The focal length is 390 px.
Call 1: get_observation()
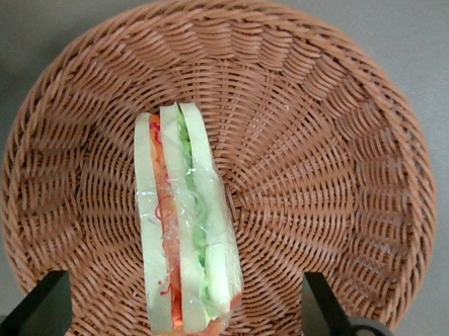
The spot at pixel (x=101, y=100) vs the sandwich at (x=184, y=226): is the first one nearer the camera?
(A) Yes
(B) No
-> B
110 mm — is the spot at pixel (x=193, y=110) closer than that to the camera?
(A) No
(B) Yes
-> A
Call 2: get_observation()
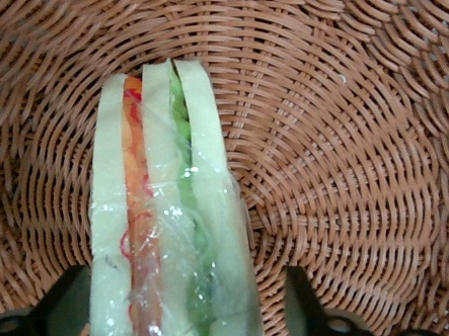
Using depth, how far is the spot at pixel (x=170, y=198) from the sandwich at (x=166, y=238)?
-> 14 mm
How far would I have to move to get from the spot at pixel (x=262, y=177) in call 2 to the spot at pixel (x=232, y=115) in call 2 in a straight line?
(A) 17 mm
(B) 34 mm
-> B
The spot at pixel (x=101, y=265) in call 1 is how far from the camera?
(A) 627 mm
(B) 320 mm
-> B
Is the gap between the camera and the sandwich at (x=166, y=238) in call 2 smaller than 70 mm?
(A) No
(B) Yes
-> A
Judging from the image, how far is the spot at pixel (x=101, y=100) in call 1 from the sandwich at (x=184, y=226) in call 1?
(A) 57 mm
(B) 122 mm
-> B
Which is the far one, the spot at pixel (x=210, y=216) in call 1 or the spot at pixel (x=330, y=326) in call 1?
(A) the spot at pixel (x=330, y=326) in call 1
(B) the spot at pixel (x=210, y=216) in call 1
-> B
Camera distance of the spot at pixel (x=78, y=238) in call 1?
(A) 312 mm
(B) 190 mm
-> A
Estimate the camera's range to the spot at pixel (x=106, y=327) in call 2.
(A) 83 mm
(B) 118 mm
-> B
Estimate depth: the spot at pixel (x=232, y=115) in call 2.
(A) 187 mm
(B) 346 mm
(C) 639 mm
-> A
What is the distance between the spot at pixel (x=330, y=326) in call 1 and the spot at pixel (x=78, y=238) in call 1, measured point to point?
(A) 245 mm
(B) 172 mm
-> A
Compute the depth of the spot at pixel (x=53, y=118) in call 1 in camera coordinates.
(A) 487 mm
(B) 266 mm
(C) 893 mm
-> B
